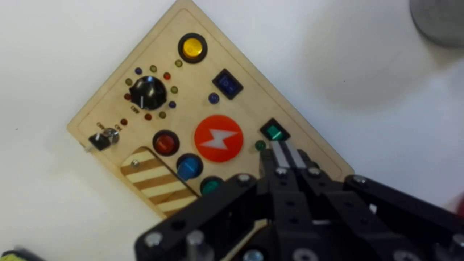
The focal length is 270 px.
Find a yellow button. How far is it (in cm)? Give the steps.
Pixel: (192, 49)
Edges: (185, 41), (199, 55)
Size in pixels = sqrt((199 - 185)**2 + (55 - 41)**2) = 20 px
Physical size ~ 1.5 cm
Distance from the camera = focal length * physical size / size in pixels = 270 * 1.5 / 20 = 20.2 cm
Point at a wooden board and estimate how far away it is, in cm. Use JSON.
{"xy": [260, 104], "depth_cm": 20.7}
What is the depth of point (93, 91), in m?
0.245
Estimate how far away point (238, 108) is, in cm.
20.9
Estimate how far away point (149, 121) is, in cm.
21.6
